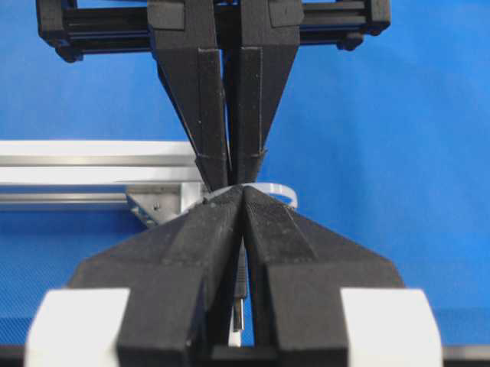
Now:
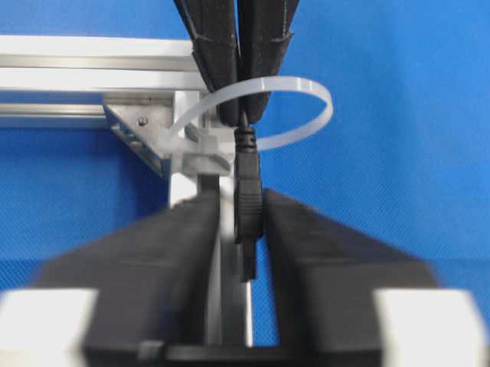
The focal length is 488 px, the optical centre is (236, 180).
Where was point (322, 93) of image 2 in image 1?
[289, 193]
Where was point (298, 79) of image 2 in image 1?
[271, 185]
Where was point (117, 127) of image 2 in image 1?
[136, 209]
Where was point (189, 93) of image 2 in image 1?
[192, 184]
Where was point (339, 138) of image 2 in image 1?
[310, 212]
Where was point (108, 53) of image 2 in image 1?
[128, 153]
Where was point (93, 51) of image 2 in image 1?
[117, 152]
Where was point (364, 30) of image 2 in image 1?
[329, 122]
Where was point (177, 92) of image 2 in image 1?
[183, 184]
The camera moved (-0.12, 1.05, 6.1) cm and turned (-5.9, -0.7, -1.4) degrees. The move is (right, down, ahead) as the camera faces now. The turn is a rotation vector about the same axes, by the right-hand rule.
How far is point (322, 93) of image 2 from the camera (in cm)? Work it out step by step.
Same point in image 1: (289, 193)
Lens distortion: small
Without the rotation = (289, 193) rotated by (5.9, 0.7, 1.4) degrees = (295, 144)
Disparity in y = 144 − 93 = 51 px
Pixels from centre = 144 − 180 = -36 px
Depth = (focal length × move down − pixels from centre × move ahead) / disparity = (488 × 1.05 − (-36) × 6.1) / 51 = (512.4 − (-219.6)) / 51 = 732 / 51 = 14.4 cm
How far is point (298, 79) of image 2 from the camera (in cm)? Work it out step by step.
Same point in image 1: (271, 185)
Lens distortion: small
Without the rotation = (271, 185) rotated by (5.9, 0.7, 1.4) degrees = (278, 136)
Disparity in y = 136 − 79 = 57 px
Pixels from centre = 136 − 180 = -44 px
Depth = (focal length × move down − pixels from centre × move ahead) / disparity = (488 × 1.05 − (-44) × 6.1) / 57 = (512.4 − (-268.4)) / 57 = 780.8 / 57 = 13.7 cm
